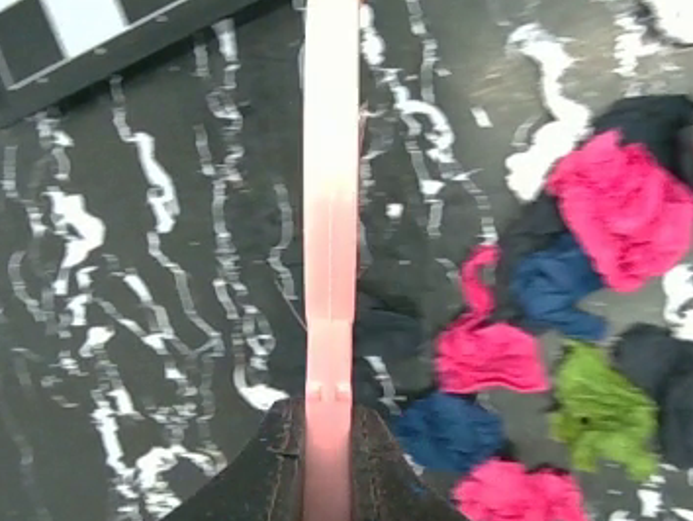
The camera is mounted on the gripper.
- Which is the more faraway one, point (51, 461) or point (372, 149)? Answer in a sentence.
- That would be point (51, 461).
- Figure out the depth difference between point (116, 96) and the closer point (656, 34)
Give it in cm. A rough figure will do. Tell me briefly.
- Just about 6 centimetres.
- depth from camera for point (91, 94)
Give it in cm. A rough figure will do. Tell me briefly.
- 41 centimetres, roughly.
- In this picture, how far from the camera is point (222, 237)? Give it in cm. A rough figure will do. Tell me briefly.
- About 40 centimetres from the camera.
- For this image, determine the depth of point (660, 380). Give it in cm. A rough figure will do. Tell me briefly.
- Roughly 36 centimetres from the viewpoint.
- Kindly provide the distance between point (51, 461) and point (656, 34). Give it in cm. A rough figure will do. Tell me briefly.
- Close to 39 centimetres.
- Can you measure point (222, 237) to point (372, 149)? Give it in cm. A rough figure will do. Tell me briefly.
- Close to 9 centimetres.
